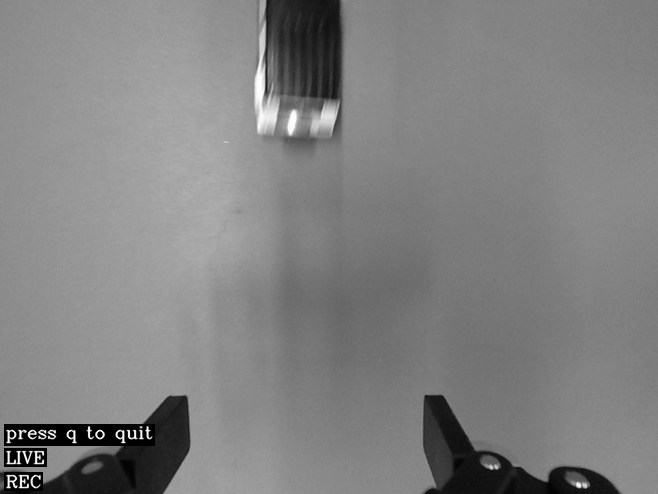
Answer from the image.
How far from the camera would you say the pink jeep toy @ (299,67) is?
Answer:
9.8 inches
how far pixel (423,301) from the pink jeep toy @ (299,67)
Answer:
7.1 inches
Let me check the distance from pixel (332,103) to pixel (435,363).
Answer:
7.9 inches
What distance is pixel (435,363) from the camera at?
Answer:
11.8 inches
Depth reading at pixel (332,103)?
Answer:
10.2 inches
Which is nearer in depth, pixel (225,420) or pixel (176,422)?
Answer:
pixel (176,422)
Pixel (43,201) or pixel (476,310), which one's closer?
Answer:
pixel (43,201)
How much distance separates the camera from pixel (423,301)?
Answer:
11.5 inches
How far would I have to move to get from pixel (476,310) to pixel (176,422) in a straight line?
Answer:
9.0 inches
